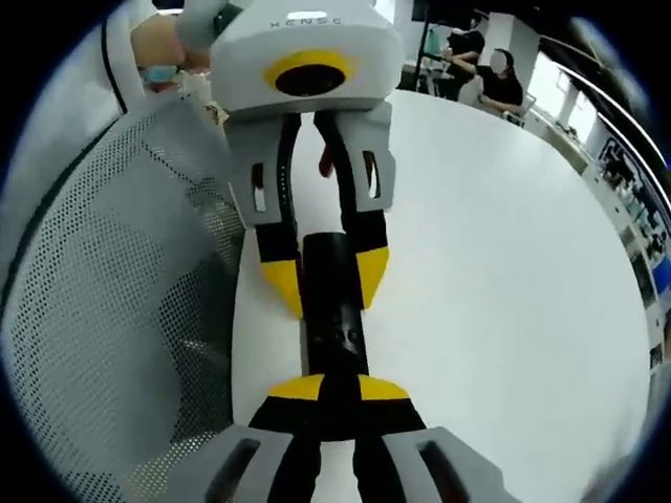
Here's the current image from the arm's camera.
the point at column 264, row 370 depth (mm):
140
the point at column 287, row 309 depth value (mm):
164
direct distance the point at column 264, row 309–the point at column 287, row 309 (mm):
18
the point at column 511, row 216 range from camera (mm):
226
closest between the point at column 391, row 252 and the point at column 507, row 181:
point at column 391, row 252
